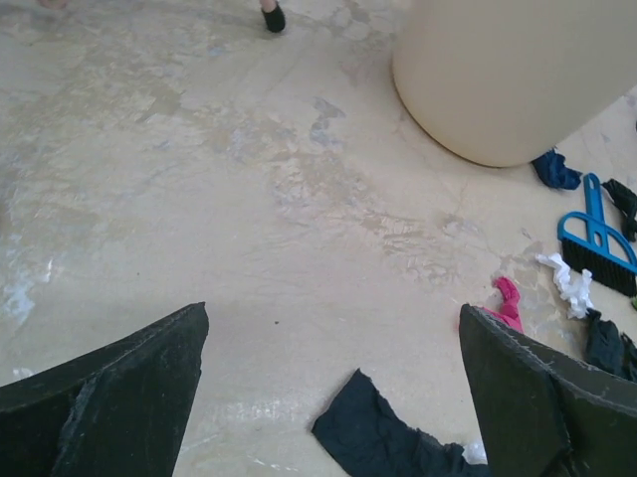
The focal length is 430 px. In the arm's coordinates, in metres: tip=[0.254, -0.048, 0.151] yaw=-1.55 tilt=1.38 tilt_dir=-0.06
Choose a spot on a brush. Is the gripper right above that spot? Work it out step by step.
Brush: at (587, 255)
Where the gripper would land: (253, 390)
Gap right in the picture ≈ 0.327 m
Gap up in the picture ≈ 0.156 m
Picture right, in the arm's axes = (cos(yaw), sin(yaw)) = (cos(-1.55), sin(-1.55)) = (0.021, -1.000)
Picture up, in the arm's axes = (-sin(yaw), cos(yaw)) = (1.000, 0.021)
Move = gap right · picture right + gap up · picture up = 0.327 · (0.021, -1.000) + 0.156 · (1.000, 0.021) = (0.163, -0.324) m
New position = tip + move = (0.254, -0.048) + (0.163, -0.324) = (0.417, -0.372) m
Length of the move = √(0.163² + (-0.324)²) = 0.363 m
Lined up (within 0.02 m)? 0.363 ≥ 0.02, so no
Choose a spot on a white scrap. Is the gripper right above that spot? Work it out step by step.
White scrap: at (573, 290)
Where the gripper would land: (253, 390)
Gap right in the picture ≈ 0.277 m
Gap up in the picture ≈ 0.103 m
Picture right, in the arm's axes = (cos(yaw), sin(yaw)) = (cos(-1.55), sin(-1.55)) = (0.021, -1.000)
Picture up, in the arm's axes = (-sin(yaw), cos(yaw)) = (1.000, 0.021)
Move = gap right · picture right + gap up · picture up = 0.277 · (0.021, -1.000) + 0.103 · (1.000, 0.021) = (0.109, -0.275) m
New position = tip + move = (0.254, -0.048) + (0.109, -0.275) = (0.363, -0.323) m
Length of the move = √(0.109² + (-0.275)²) = 0.296 m
Lined up (within 0.02 m)? 0.296 ≥ 0.02, so no
